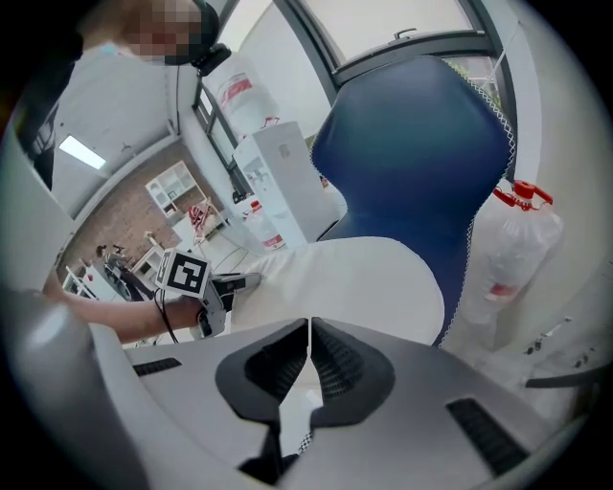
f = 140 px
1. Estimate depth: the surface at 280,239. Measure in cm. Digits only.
109.0
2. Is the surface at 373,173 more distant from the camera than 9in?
Yes.
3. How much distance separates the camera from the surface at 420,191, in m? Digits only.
0.267
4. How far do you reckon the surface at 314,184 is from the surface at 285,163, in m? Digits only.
0.208
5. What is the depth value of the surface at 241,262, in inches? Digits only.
62.1
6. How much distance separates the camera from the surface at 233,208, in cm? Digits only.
301.4
